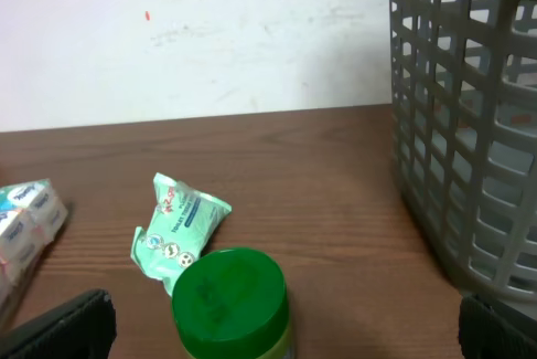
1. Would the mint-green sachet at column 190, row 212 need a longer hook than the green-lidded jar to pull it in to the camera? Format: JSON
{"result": "yes"}
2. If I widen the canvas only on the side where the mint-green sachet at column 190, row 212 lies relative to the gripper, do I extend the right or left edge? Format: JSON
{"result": "left"}
